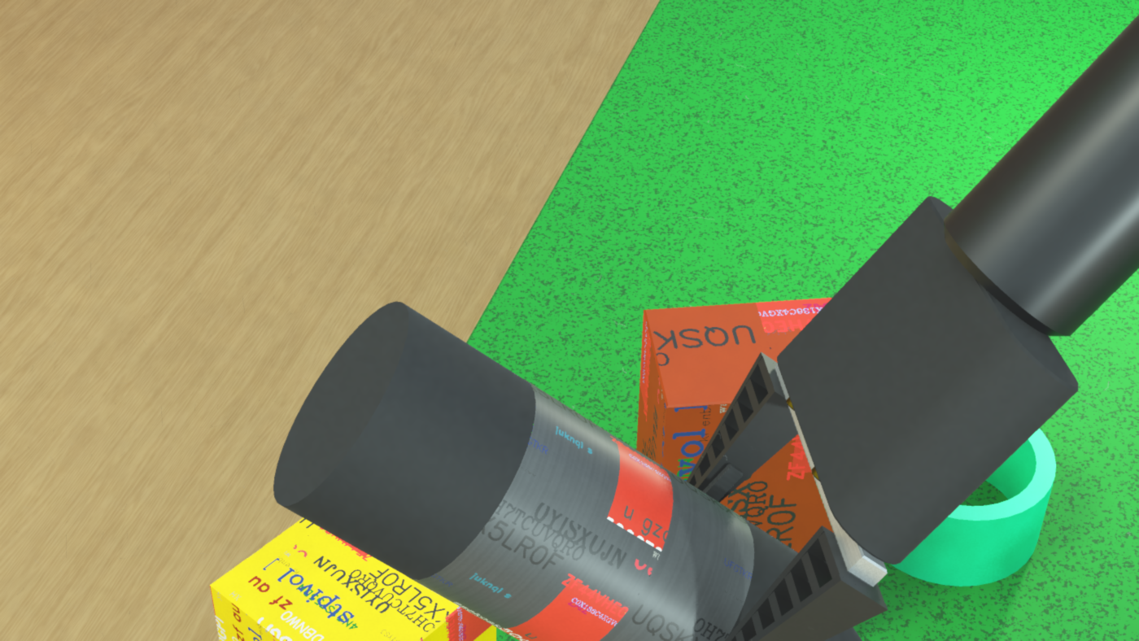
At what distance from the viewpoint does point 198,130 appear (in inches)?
97.26

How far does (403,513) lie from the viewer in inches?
16.95

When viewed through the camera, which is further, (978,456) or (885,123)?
(885,123)

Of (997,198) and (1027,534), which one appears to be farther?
(1027,534)

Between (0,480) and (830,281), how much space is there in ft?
3.89

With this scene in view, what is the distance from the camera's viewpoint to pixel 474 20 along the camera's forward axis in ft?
8.89

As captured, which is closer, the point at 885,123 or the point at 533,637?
the point at 533,637

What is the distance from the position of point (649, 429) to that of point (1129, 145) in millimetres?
408

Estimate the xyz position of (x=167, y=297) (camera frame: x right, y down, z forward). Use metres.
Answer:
(-0.501, -0.029, 2.187)

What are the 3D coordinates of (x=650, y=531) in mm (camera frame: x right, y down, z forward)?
(21, 54, 453)

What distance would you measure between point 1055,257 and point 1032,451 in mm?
499

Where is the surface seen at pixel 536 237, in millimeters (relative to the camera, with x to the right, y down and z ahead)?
(-21, -53, 1107)

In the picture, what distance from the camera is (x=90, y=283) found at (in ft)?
7.24

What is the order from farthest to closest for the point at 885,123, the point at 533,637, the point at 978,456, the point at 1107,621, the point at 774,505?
1. the point at 885,123
2. the point at 1107,621
3. the point at 774,505
4. the point at 533,637
5. the point at 978,456

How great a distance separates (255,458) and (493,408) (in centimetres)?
157.4

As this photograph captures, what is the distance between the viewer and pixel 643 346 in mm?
801

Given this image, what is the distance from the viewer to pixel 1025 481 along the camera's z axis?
91.1 centimetres

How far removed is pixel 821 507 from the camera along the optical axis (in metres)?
0.79

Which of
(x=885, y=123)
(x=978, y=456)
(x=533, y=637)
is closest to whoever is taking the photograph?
(x=978, y=456)

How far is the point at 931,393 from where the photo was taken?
1.390 ft

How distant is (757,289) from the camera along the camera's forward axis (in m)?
1.07

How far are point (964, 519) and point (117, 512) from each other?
4.118ft

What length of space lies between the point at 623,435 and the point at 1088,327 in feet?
0.97
